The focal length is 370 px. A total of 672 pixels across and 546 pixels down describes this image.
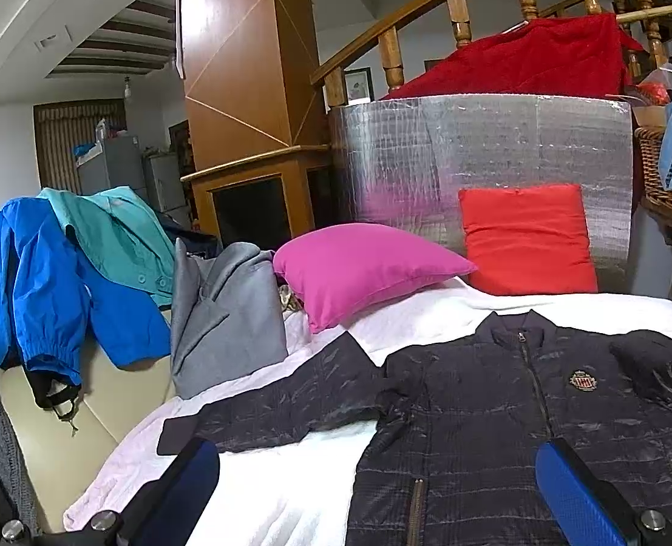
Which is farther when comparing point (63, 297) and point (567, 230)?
point (567, 230)

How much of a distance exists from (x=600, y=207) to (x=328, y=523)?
1.219m

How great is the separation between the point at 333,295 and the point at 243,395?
265 millimetres

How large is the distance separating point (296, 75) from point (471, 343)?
1000mm

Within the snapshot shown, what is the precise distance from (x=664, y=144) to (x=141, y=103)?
5541mm

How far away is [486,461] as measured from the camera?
0.386 m

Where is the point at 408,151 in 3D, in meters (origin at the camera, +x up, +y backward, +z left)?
(0.408, -1.184, -0.229)

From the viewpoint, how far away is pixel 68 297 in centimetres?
53.8

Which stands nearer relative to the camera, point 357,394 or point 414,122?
point 357,394

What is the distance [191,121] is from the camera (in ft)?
3.816

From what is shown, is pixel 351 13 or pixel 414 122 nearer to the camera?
pixel 414 122

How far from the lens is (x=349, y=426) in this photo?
536 mm

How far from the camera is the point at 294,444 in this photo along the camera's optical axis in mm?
512

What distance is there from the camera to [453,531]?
0.296 metres

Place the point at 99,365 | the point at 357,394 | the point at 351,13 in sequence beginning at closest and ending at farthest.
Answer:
the point at 357,394, the point at 99,365, the point at 351,13

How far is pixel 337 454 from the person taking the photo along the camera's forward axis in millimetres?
478

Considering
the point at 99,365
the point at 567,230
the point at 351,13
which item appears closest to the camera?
the point at 99,365

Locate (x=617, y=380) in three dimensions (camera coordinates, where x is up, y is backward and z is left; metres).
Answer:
(-0.161, -0.469, -0.462)

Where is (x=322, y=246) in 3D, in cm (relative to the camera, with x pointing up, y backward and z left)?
(6.2, -85.3, 3.1)

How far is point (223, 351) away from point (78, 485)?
422 millimetres

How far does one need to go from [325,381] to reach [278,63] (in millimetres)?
955

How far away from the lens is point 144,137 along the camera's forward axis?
173.17 inches

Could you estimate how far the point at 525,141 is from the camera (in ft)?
3.434
